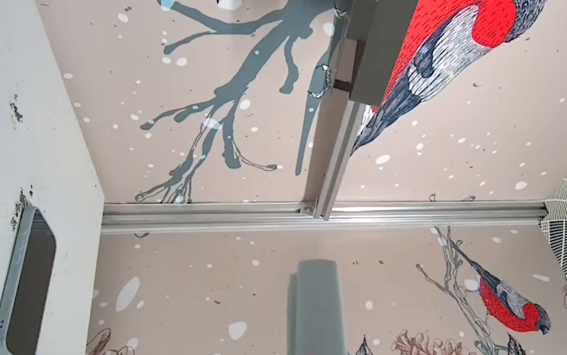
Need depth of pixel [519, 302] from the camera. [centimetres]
86.2 centimetres
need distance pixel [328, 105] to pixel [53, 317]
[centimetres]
48.3 centimetres
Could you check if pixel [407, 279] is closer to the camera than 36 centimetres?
no
